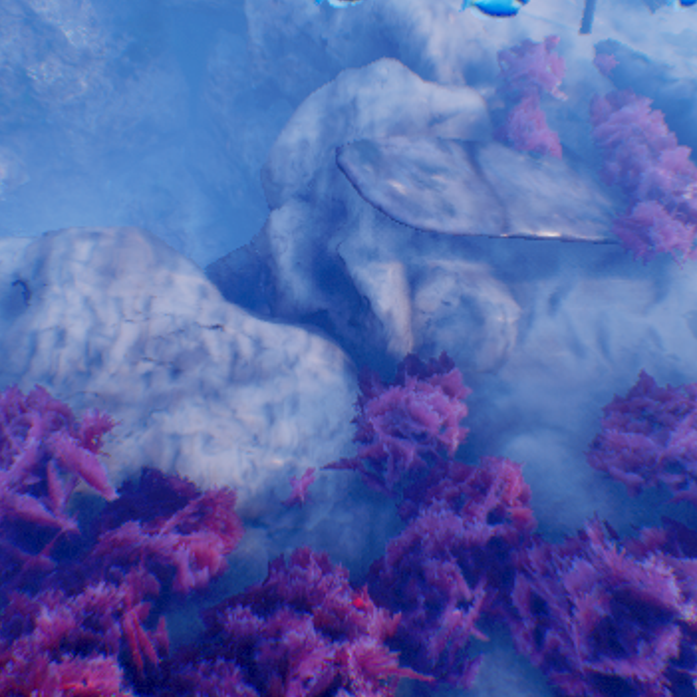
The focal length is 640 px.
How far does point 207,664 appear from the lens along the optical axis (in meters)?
4.44

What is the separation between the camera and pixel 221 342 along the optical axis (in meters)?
7.63

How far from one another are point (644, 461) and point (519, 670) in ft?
7.24

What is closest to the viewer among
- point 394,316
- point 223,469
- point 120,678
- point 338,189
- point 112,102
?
point 120,678

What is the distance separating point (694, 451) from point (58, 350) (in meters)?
6.66

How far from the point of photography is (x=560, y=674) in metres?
4.97

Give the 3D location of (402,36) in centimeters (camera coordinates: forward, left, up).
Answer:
(990, -89, 518)

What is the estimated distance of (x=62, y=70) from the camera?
40.0 feet

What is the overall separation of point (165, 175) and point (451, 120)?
27.8 feet

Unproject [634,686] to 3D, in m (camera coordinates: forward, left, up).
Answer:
(4.73, -1.98, -2.29)

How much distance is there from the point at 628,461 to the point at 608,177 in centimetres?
464

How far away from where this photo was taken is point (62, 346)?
7337 millimetres

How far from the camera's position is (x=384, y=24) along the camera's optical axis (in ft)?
32.7

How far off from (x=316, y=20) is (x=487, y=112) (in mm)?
3811

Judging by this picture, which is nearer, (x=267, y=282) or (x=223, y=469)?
(x=223, y=469)

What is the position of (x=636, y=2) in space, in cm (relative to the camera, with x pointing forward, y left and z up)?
(1248, -610, 734)

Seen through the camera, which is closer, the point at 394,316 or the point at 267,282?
the point at 394,316

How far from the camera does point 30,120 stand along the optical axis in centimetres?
1280

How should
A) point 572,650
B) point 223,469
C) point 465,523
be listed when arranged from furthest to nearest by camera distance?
point 223,469 → point 465,523 → point 572,650

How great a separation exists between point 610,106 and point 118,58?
9761 millimetres

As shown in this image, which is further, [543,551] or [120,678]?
[543,551]

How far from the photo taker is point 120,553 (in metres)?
5.31

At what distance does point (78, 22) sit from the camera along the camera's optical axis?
474 inches
